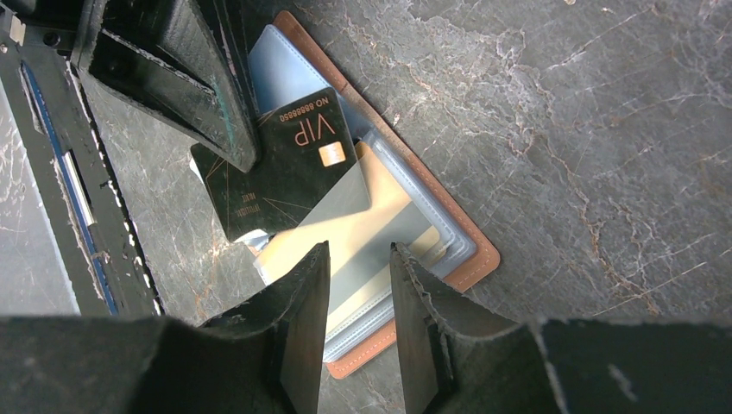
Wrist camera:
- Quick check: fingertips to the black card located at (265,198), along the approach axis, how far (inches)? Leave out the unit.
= 1.4
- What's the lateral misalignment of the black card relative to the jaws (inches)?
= 1.8 to the left
